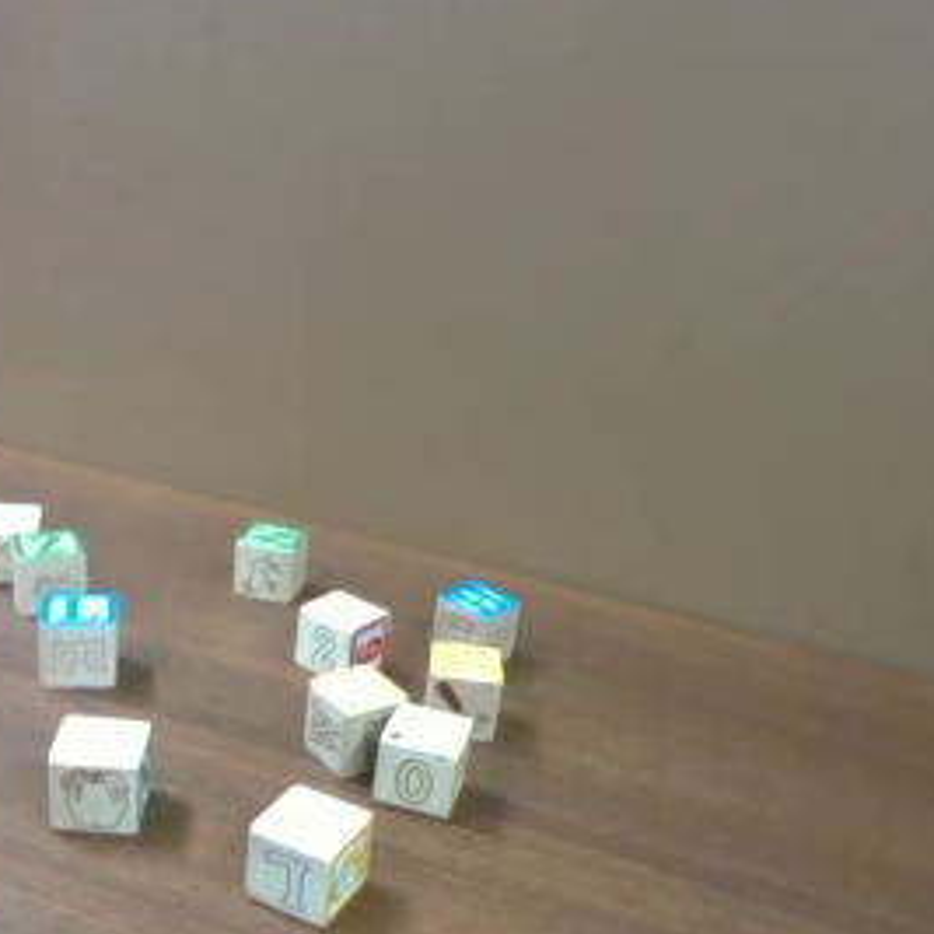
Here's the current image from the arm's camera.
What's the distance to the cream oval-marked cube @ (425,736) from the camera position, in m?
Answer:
0.423 metres
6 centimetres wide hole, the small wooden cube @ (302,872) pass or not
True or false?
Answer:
True
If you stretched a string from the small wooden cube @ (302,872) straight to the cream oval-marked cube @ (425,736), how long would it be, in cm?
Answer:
8.2 centimetres
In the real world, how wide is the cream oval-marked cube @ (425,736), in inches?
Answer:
1.3 inches
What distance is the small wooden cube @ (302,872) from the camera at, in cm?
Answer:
35.9 centimetres
